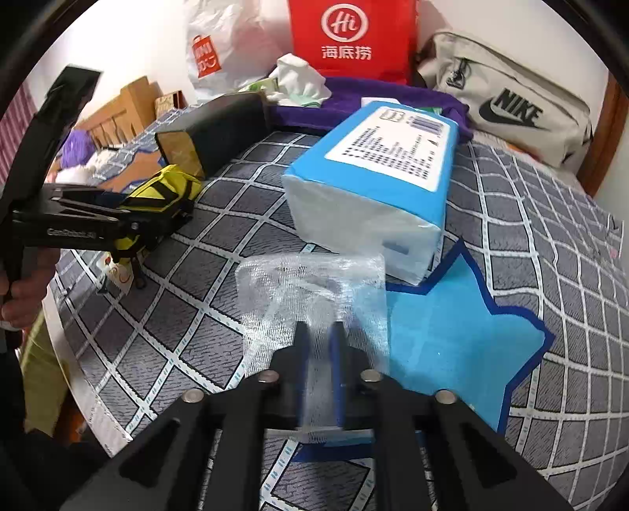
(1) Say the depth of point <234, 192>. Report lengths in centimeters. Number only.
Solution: 20.5
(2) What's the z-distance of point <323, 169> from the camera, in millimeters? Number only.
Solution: 122
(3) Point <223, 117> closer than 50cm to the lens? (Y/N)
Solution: Y
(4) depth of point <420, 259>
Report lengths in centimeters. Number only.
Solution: 12.2
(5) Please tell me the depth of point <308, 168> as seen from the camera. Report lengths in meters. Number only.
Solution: 0.124
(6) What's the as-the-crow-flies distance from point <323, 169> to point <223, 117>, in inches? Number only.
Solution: 6.5
